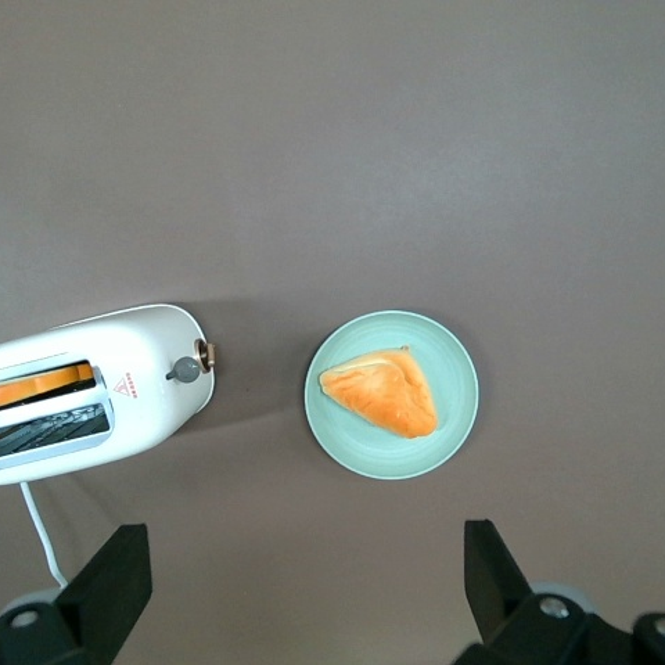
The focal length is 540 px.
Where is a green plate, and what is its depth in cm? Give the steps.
Location: (444, 431)
Edges: (305, 394), (478, 394)
Span in pixels = 478 − 305 = 173 px
Physical span ≈ 20.1 cm
Distance from the camera = focal length × physical span / span in pixels = 540 × 20.1 / 173 = 62.7 cm
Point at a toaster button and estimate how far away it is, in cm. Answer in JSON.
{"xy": [184, 369], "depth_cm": 48.6}
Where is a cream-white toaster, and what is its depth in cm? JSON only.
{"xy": [69, 395], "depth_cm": 48.3}
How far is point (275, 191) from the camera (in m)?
0.60
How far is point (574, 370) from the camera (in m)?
0.63
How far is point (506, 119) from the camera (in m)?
0.59
